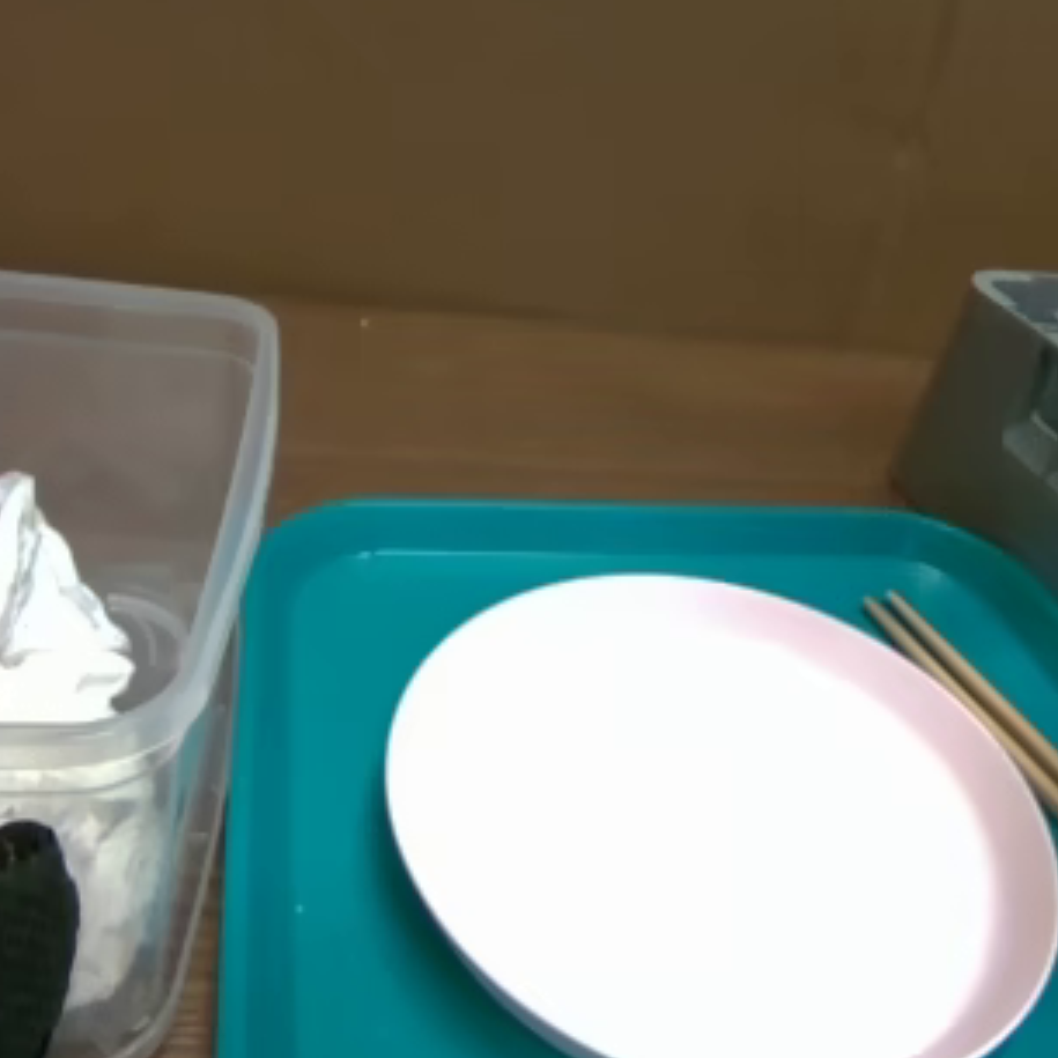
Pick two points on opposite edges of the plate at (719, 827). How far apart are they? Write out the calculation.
Actual span ≈ 17.9 cm
Opposite edges: (397, 841), (1049, 841)
Span in the image = 1049 - 397 = 652 px
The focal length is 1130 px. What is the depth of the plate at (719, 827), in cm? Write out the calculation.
Depth = focal length · actual span / span in the image = 1130 · 17.9 / 652 = 31.0 cm
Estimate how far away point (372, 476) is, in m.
0.46
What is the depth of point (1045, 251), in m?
0.66
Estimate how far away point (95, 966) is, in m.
0.22
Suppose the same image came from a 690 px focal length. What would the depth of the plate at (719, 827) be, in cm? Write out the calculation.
Depth = focal length · actual span / span in the image = 690 · 17.9 / 652 = 18.9 cm
